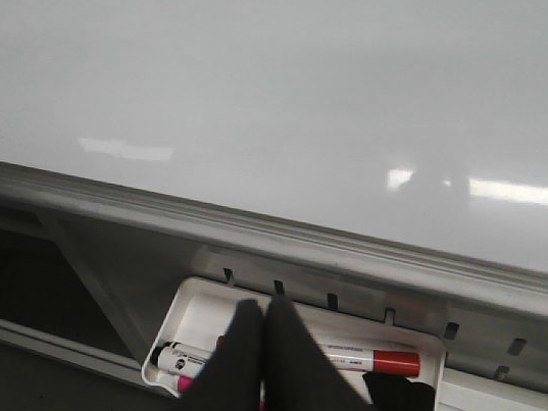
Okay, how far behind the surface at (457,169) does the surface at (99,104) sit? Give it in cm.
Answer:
Depth difference is 4.9 cm.
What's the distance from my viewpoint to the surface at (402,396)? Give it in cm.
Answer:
I'd say 32.7 cm.
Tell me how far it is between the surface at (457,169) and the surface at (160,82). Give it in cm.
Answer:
That's roughly 14.6 cm.
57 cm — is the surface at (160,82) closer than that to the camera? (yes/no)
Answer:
yes
